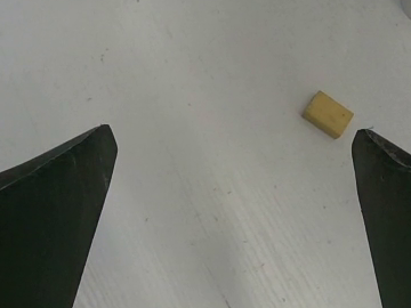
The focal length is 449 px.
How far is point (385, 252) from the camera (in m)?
0.117
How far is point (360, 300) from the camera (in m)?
0.302
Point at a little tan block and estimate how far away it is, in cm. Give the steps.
Pixel: (328, 114)
Endpoints: (308, 101), (346, 127)
Size in the image = √((346 - 308)² + (127 - 101)²) = 46 px
True size ≈ 3.4 cm
Depth = focal length · true size / size in the image = 449 · 3.4 / 46 = 33.2 cm
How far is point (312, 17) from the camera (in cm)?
37.5
